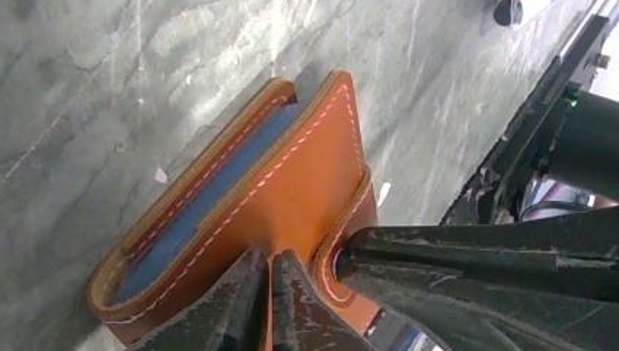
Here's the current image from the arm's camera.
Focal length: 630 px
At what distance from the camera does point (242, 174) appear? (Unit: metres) About 0.142 metres.
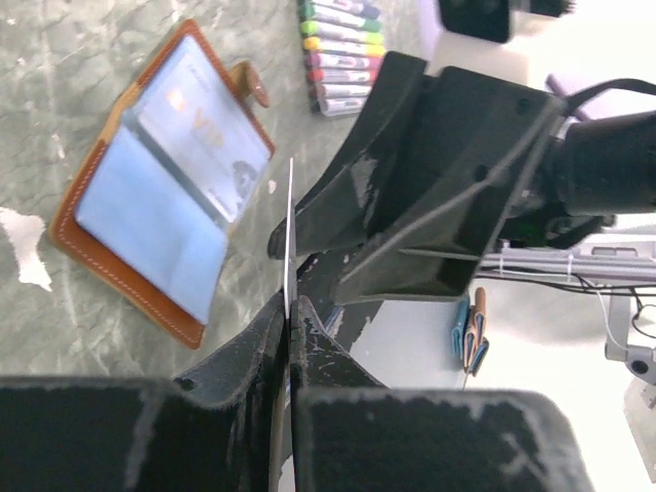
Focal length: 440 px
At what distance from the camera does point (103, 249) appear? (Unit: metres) About 0.187 metres.
